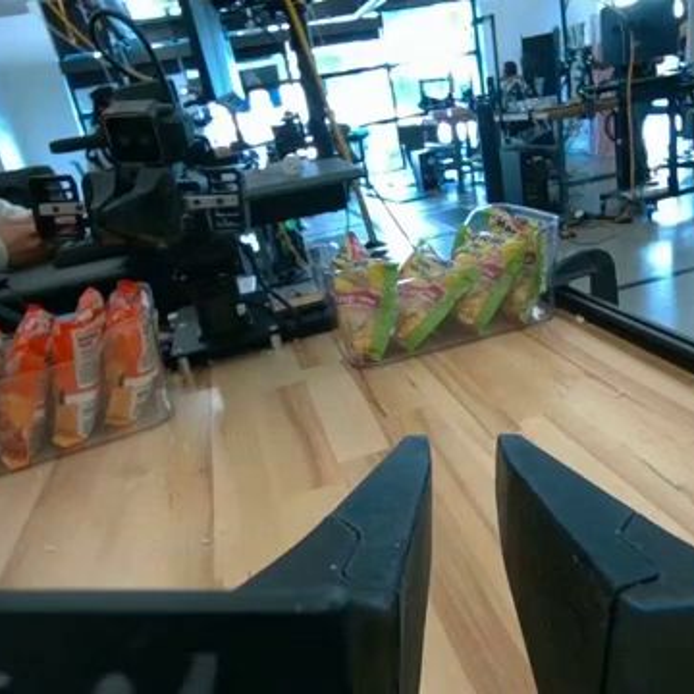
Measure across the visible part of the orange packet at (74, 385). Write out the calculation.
Real span ≈ 14.4 cm
Edge pixels: (70, 447), (80, 298)
Span in pixels = √((80 − 70)² + (447 − 298)²) = 149 px
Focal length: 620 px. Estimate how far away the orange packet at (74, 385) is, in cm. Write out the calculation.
Depth = focal length × real span ÷ span in pixels = 620 × 14.4 ÷ 149 = 59.9 cm
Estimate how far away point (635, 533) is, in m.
0.07
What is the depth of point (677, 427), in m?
0.45
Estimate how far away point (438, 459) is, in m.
0.46
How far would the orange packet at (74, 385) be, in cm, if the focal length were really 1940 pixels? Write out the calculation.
Depth = focal length × real span ÷ span in pixels = 1940 × 14.4 ÷ 149 = 187.5 cm
